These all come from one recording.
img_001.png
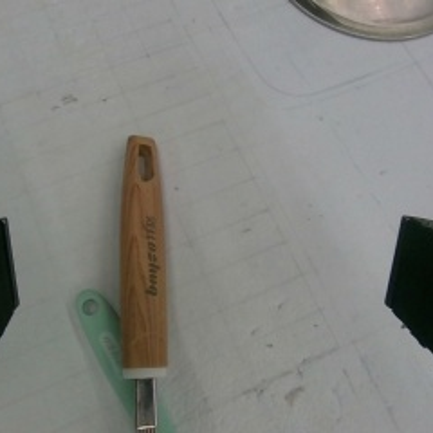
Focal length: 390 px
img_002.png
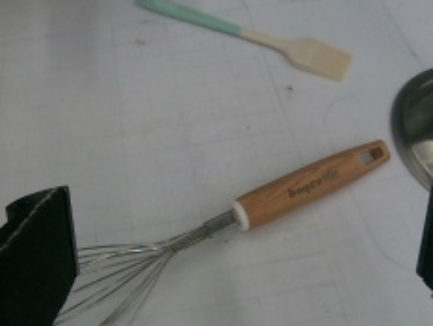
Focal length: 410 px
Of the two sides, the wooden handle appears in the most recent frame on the right.
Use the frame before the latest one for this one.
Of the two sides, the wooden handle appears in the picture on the left.
